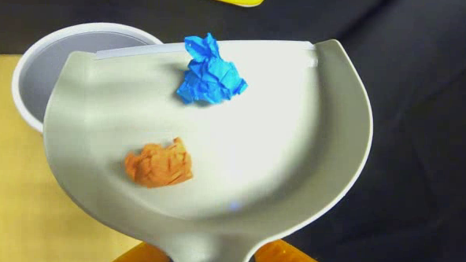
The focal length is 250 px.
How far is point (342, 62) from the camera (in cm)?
17.0
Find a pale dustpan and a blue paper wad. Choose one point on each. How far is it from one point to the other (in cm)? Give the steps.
Pale dustpan: pixel (257, 145), depth: about 17.1 cm
Blue paper wad: pixel (208, 74), depth: about 16.8 cm
Difference across the image: about 6.5 cm
Depth difference = 17.1 - 16.8 = 0.3 cm
Straight-line distance = sqrt(difference across the image^2 + depth difference^2) = sqrt(6.5^2 + 0.3^2) = 6.5 cm
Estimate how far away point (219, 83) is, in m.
0.17
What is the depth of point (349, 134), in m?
0.15
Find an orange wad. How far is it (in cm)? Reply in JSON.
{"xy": [158, 164], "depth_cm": 15.6}
